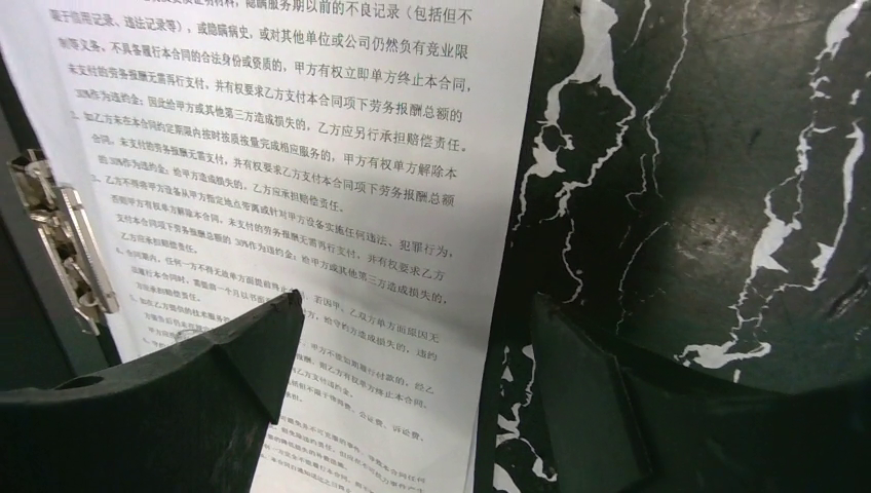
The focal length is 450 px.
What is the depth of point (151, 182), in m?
0.187
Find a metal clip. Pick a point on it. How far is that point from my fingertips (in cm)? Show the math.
Where the fingertips would meet: at (412, 303), depth: about 14.9 cm
Metal clip: at (49, 199), depth: about 21.1 cm
Ahead = object depth - fingertip depth = 21.1 - 14.9 = 6.2 cm
Right of the fingertips: about -17.8 cm
Down from the fingertips: about -4.2 cm
Total distance = sqrt(ahead^2 + right^2 + down^2) = sqrt(6.2^2 + (-17.8)^2 + (-4.2)^2) = 19.3 cm
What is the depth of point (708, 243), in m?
0.125
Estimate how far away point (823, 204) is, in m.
0.112
